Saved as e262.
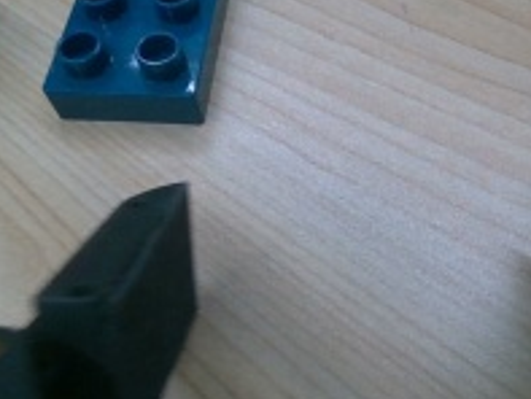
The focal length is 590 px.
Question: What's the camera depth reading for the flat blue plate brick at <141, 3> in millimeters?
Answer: 132 millimeters

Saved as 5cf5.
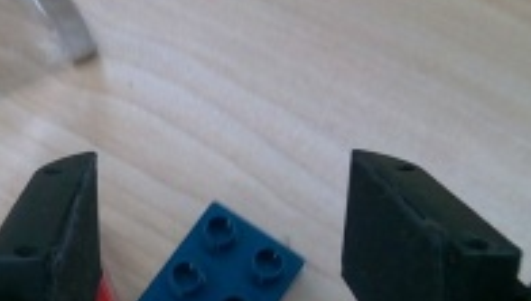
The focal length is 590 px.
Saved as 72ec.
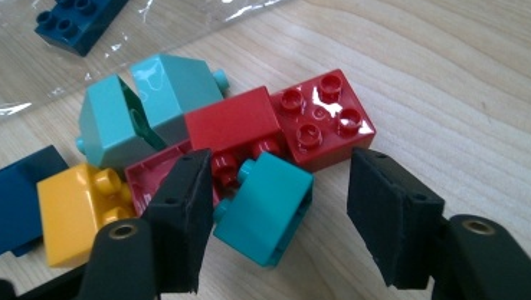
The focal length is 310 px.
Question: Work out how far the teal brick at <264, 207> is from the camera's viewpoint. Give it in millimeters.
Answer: 98 millimeters

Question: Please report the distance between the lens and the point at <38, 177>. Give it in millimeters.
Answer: 121 millimeters

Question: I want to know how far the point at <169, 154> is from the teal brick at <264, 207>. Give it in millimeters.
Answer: 51 millimeters

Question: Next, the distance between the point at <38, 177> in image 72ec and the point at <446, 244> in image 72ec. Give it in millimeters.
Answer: 140 millimeters

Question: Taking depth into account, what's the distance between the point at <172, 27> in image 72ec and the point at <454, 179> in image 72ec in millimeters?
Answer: 154 millimeters

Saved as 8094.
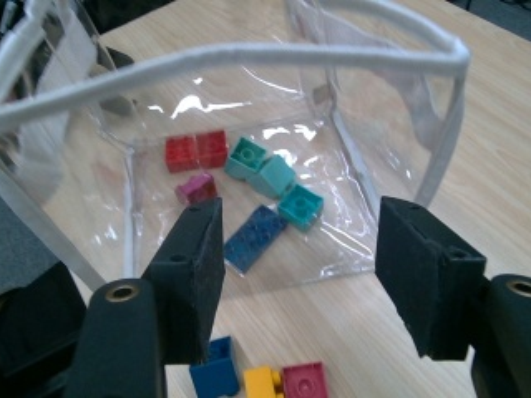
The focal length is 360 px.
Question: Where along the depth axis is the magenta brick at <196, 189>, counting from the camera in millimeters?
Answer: 336 millimeters

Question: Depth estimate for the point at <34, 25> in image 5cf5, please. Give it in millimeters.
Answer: 208 millimeters

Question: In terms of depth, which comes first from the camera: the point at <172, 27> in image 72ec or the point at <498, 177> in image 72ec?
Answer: the point at <498, 177> in image 72ec

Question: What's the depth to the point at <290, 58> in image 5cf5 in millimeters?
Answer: 205 millimeters

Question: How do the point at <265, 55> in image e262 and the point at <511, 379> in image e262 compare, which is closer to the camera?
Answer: the point at <511, 379> in image e262

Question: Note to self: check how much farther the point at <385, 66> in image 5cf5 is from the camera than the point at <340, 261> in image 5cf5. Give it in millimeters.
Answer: 29 millimeters

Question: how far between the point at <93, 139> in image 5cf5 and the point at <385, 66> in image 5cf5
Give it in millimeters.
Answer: 100 millimeters

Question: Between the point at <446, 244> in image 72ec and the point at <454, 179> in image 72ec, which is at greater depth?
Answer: the point at <454, 179> in image 72ec

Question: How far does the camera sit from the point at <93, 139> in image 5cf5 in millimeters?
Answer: 190 millimeters

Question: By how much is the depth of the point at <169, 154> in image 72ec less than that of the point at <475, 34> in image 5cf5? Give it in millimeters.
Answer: 84 millimeters

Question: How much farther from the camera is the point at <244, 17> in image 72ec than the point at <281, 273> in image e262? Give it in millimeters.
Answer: 56 millimeters

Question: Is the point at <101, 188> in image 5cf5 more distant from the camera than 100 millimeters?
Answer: yes

